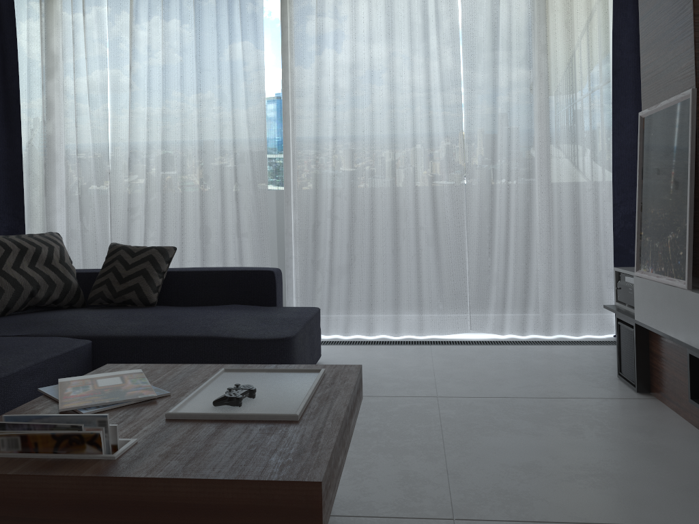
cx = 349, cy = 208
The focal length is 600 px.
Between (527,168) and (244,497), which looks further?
(527,168)

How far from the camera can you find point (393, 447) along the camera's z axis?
2043 millimetres

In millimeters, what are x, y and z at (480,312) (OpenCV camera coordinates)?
(833, 659, 3824)

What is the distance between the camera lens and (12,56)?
4164 mm

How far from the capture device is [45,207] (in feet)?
13.6

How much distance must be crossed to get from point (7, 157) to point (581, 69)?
12.8 ft

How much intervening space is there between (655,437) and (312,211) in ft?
7.85

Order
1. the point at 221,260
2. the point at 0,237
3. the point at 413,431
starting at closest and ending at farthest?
the point at 413,431 → the point at 0,237 → the point at 221,260

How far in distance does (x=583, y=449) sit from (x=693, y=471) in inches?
12.5

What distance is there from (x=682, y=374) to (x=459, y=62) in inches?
90.1

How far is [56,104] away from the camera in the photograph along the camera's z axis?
4.22 meters

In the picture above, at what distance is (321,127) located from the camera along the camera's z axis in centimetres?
390

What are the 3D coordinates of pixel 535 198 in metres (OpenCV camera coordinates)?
(1.17, -0.06, 3.80)

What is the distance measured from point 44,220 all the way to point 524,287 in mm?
3301

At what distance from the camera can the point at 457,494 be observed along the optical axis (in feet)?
5.54

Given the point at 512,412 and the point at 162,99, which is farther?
the point at 162,99

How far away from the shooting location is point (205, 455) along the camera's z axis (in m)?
1.13

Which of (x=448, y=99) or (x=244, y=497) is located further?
(x=448, y=99)

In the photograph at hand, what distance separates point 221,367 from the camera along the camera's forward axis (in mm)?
1808

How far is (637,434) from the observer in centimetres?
211

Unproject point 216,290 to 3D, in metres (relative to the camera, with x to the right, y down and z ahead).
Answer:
(-0.75, 0.47, 3.39)

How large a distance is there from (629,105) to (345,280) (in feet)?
6.85

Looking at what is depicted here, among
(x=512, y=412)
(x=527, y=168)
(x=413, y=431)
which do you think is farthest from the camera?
(x=527, y=168)
